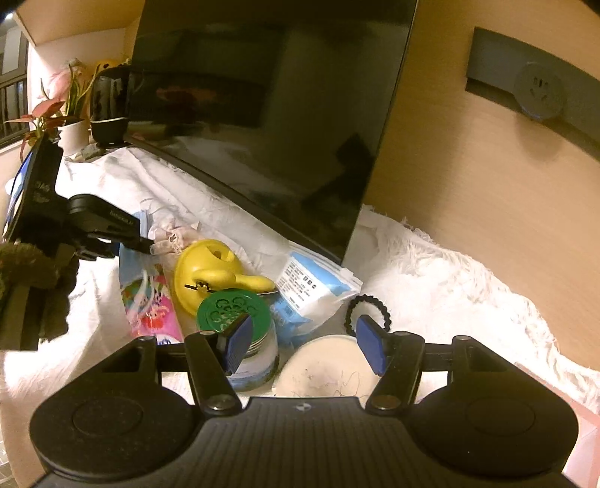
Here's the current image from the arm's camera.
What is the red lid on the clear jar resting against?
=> The jar's lid is green, not red.
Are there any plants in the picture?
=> Yes, at the upper left.
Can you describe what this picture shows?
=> A black gripper faces a surface covered in white cloth, with a jar, a yellow object, some packets and a black beaded band in front of a large dark screen, and plants at the upper left.
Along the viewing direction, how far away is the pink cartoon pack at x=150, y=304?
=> approximately 0.249 m
